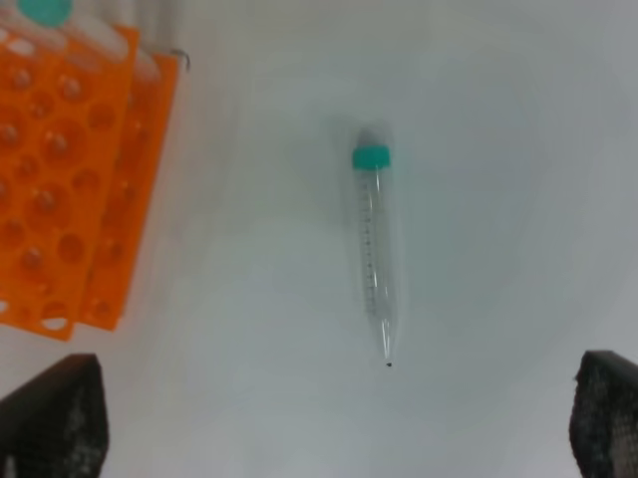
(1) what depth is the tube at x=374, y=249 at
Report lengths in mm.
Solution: 352 millimetres
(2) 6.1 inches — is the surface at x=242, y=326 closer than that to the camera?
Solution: no
